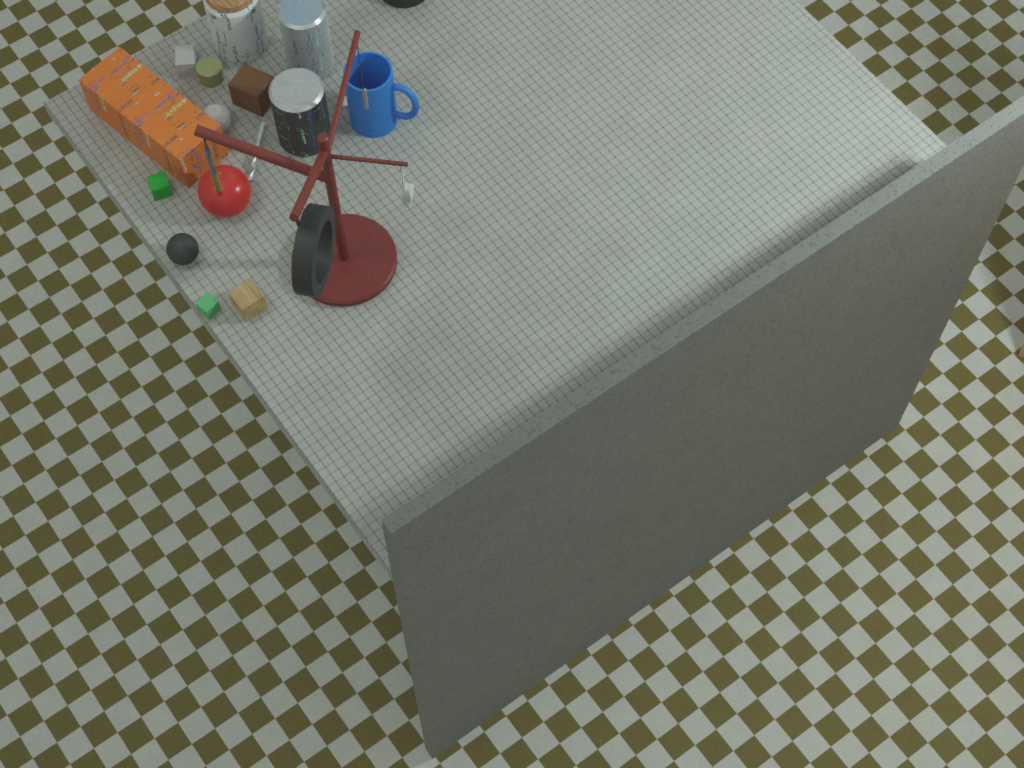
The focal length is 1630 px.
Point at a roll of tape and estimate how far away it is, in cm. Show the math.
Pixel: (313, 250)
Edge pixels: (305, 295), (320, 205)
Apparent size = sqrt((320 - 305)^2 + (295 - 205)^2) = 91 px
Actual size ≈ 10.5 cm
Depth = focal length * actual size / apparent size = 1630 * 10.5 / 91 = 188.1 cm
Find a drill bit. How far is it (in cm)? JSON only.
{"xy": [257, 142], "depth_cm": 224.2}
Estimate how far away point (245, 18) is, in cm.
223.6
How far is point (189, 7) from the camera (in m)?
3.291
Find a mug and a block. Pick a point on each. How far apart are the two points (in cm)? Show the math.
Mug: at (377, 96), depth ≈ 217.7 cm
Block: at (251, 90), depth ≈ 223.7 cm
Gap in the image plane ≈ 17.9 cm
Depth gap = 223.7 - 217.7 = 6.0 cm
Distance = sqrt(gap in the image plane^2 + depth gap^2) = sqrt(17.9^2 + 6.0^2) = 18.9 cm
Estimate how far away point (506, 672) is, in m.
2.470
